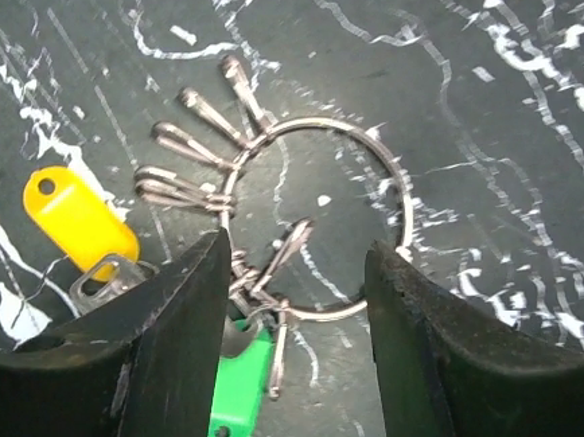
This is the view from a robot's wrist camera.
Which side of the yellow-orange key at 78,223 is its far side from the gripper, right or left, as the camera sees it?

Left.

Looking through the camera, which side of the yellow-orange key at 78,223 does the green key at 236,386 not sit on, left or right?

Left.

